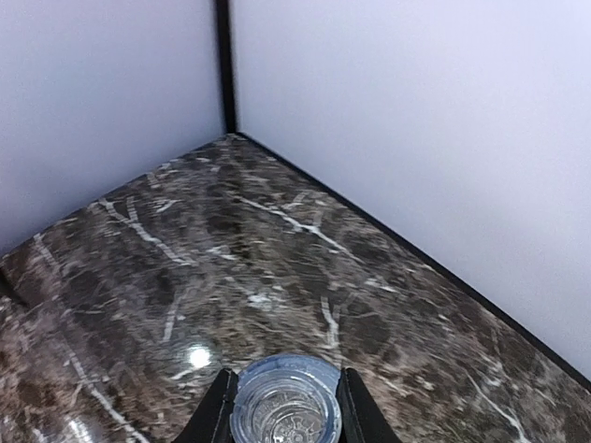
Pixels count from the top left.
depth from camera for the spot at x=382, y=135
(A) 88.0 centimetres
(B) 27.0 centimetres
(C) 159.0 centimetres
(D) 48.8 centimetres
D
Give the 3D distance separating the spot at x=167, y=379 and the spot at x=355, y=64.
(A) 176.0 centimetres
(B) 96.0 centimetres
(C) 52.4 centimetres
C
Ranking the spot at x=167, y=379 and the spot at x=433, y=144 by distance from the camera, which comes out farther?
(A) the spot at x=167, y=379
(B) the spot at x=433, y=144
B
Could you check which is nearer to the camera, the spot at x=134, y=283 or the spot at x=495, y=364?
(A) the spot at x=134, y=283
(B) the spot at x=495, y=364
B
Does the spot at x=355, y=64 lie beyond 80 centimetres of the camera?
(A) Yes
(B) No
B
